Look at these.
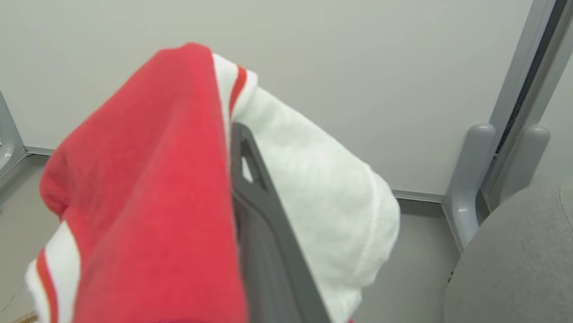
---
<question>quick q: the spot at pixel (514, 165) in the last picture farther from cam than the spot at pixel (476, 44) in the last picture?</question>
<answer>yes</answer>
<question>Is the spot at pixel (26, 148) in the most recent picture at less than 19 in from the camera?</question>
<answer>no</answer>
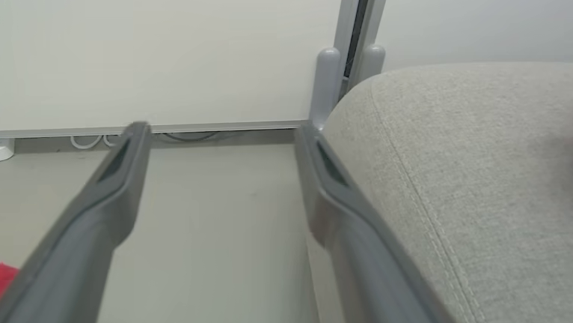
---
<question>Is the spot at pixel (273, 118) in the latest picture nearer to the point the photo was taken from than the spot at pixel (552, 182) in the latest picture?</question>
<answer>no</answer>
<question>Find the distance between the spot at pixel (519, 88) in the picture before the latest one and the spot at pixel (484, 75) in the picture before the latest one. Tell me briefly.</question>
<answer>That's roughly 2.4 in.</answer>
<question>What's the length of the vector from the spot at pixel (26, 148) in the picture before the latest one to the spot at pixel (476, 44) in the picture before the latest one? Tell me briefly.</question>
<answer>Looks like 36.8 in.</answer>
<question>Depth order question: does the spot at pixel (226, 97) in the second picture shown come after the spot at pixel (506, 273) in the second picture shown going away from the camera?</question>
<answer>yes</answer>
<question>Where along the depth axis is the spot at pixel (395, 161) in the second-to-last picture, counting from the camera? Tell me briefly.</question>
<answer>The depth is 27.6 in.</answer>
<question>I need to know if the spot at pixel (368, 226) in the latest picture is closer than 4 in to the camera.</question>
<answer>yes</answer>
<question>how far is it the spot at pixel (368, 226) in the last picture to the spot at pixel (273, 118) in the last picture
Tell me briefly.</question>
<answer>Around 26.4 in.</answer>
